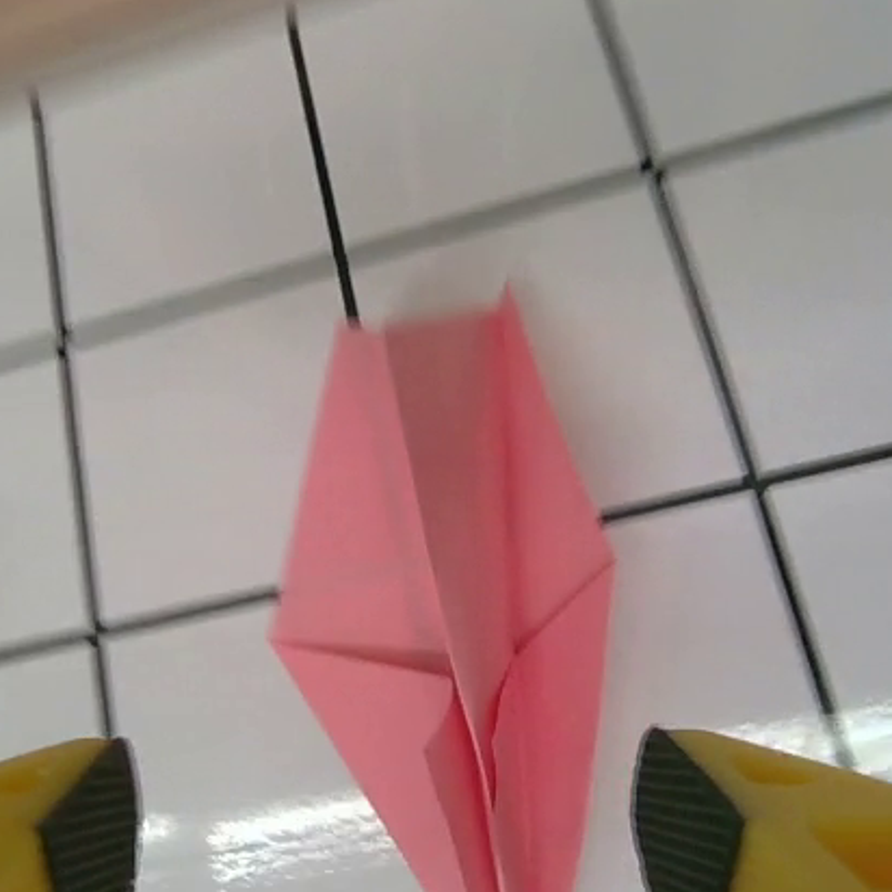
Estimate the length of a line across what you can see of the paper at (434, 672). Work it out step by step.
True size ≈ 15.8 cm
Edges: (414, 873), (471, 315)
Size in pixels = √((471 - 414)² + (873 - 315)²) = 561 px
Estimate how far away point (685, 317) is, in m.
0.248
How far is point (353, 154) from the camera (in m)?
0.282
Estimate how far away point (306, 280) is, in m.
0.276
